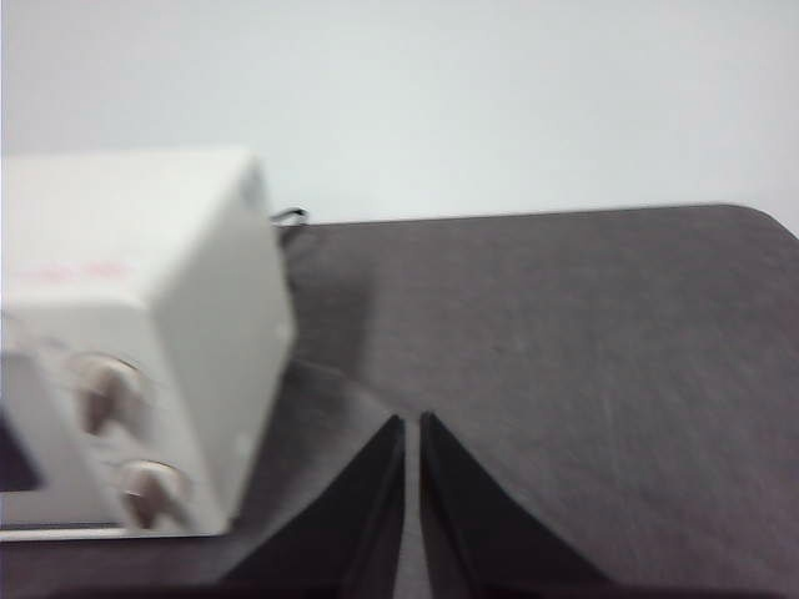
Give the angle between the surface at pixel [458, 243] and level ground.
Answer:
0°.
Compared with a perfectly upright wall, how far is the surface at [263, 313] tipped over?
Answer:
1°.
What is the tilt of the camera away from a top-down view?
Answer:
56°.
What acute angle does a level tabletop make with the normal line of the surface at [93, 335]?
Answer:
2°.
